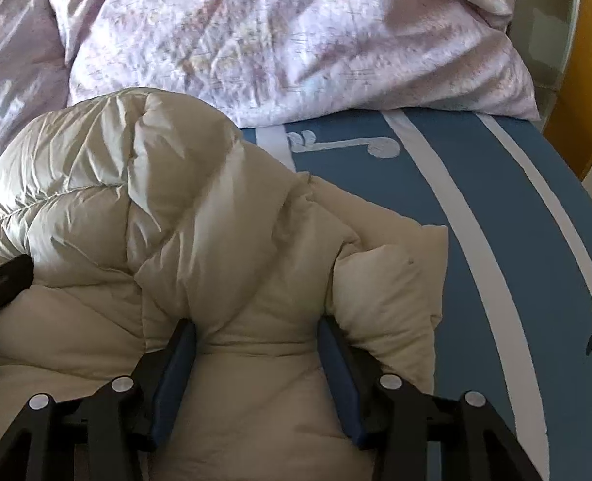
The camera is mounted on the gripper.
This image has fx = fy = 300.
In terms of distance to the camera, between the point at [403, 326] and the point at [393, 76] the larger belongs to the point at [393, 76].
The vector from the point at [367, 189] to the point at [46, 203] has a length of 19.6 centimetres.
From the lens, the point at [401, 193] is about 20.6 centimetres away.
